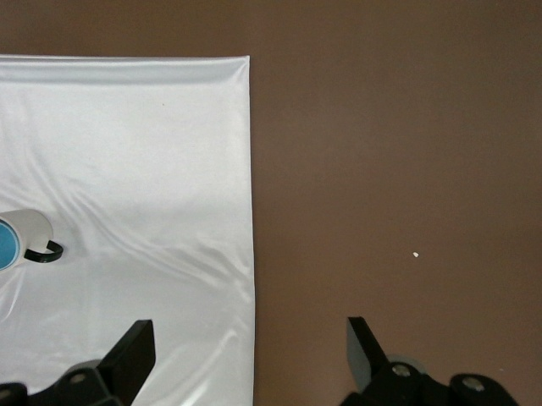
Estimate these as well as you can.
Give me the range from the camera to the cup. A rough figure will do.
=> 48cm
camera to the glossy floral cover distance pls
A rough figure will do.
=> I can't see the glossy floral cover here.
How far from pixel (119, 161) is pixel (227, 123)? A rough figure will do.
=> 20cm
